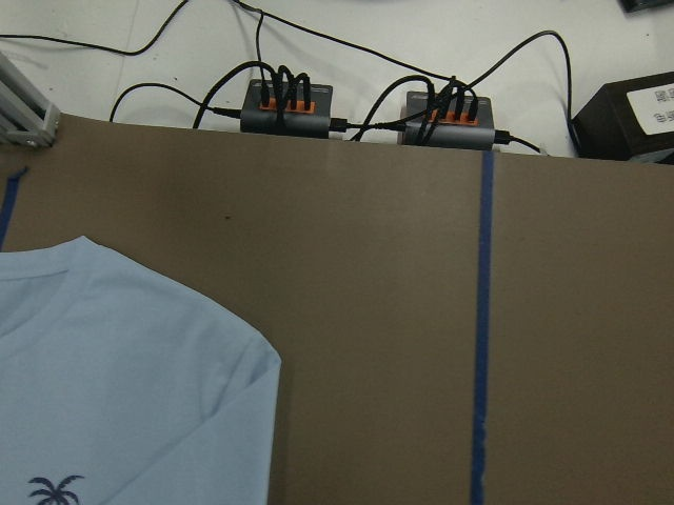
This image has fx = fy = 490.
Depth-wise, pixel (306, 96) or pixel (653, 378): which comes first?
pixel (653, 378)
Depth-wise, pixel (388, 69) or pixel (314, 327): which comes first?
pixel (314, 327)
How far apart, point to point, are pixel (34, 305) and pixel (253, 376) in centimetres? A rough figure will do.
18
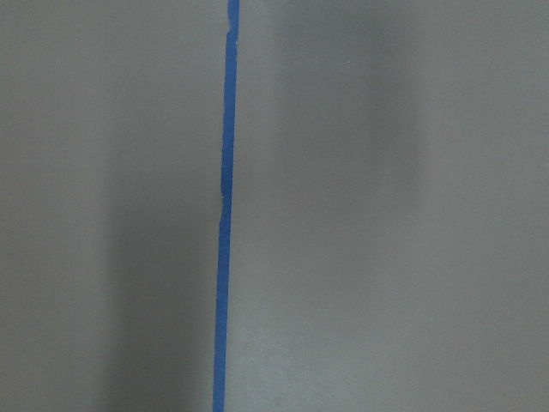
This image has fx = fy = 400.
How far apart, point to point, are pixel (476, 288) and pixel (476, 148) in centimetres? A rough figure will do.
12
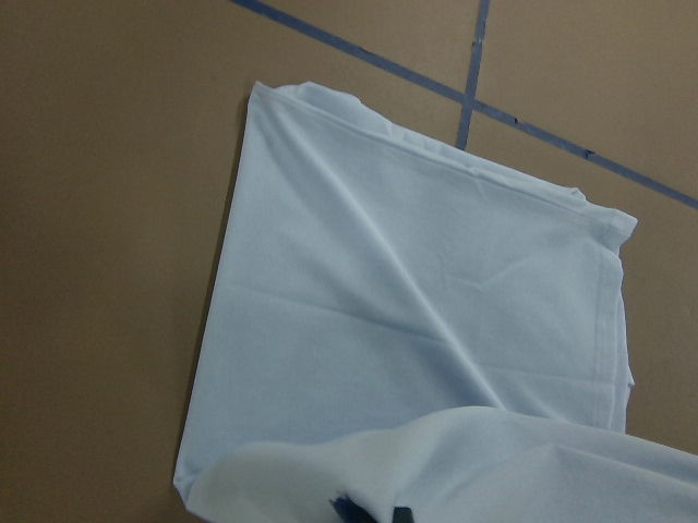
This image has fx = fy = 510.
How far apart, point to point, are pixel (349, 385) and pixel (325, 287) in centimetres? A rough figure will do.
7
